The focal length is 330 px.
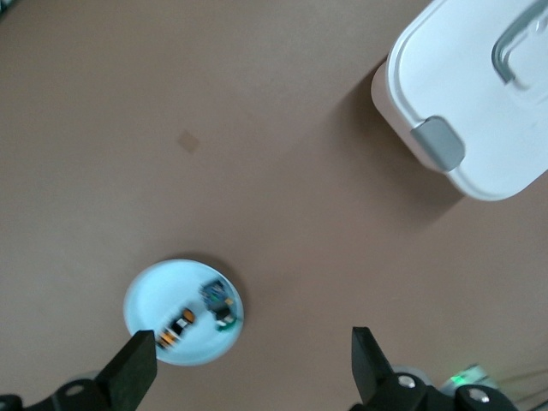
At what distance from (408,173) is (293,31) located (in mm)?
278

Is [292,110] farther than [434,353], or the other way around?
[434,353]

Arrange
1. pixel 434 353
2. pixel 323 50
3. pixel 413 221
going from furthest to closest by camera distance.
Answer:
pixel 434 353 → pixel 413 221 → pixel 323 50

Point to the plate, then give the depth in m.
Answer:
(155,294), 0.542 m

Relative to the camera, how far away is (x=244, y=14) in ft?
1.522

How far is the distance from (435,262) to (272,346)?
31.5 centimetres

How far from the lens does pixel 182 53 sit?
46.9 cm

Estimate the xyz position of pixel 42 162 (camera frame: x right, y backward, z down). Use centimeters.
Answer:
(-34.8, -48.8, -7.0)

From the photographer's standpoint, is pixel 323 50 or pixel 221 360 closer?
pixel 323 50

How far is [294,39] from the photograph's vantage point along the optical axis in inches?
18.70

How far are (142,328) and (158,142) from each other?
308 millimetres

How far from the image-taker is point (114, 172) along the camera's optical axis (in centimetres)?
49.8

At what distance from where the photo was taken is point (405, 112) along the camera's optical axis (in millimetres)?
362

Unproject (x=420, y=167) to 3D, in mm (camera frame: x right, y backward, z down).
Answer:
(229, -527, -67)

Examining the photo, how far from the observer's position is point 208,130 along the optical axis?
0.494 metres

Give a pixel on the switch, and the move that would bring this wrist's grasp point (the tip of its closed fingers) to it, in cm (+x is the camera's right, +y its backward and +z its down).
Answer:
[175,329], offset (-15.2, -36.1, 12.9)

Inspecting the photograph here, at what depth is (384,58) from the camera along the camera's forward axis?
1.598ft

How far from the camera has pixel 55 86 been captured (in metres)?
0.467

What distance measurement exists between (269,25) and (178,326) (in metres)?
0.476
